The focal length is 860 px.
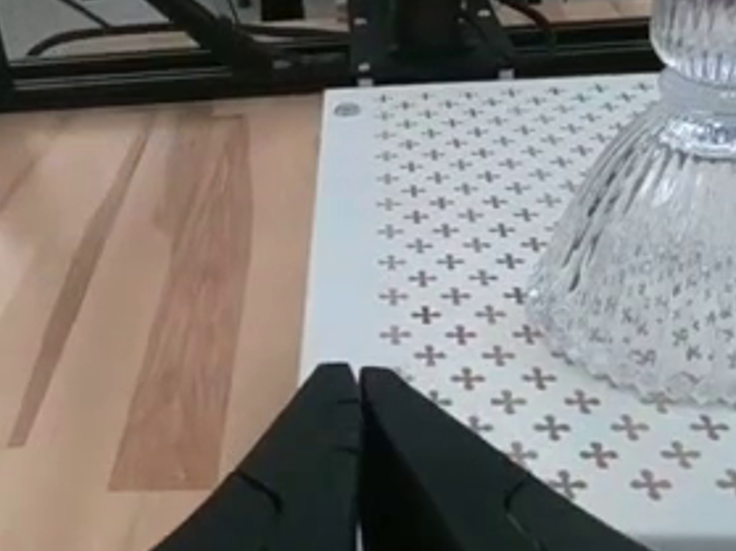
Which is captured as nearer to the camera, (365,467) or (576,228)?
(365,467)

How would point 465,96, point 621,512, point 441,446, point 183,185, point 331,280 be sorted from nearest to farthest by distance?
1. point 441,446
2. point 621,512
3. point 331,280
4. point 465,96
5. point 183,185

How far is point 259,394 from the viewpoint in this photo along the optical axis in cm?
38.4

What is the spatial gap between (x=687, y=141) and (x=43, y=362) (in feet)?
1.058

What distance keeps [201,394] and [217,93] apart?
13.29 inches

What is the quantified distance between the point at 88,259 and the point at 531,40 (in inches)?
15.39

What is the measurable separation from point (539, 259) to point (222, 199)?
325 mm

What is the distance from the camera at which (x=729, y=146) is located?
0.181 metres

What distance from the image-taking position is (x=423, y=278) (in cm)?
22.8

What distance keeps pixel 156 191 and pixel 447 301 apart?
14.19 inches

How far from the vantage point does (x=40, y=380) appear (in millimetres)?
394

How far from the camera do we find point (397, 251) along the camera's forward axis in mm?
239

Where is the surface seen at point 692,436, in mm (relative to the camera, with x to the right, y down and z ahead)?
(65, 32, 182)

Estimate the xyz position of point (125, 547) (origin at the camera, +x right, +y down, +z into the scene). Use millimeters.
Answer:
(-92, 102, 317)

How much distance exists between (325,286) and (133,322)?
23.0cm

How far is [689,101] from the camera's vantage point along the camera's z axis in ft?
0.588

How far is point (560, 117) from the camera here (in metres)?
0.303

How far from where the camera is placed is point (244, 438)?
36.2 centimetres

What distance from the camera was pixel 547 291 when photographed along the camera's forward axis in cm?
20.8

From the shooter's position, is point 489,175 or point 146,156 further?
point 146,156

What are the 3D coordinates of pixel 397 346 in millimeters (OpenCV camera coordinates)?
(6, 17, 206)

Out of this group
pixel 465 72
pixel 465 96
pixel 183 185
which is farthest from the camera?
pixel 465 72
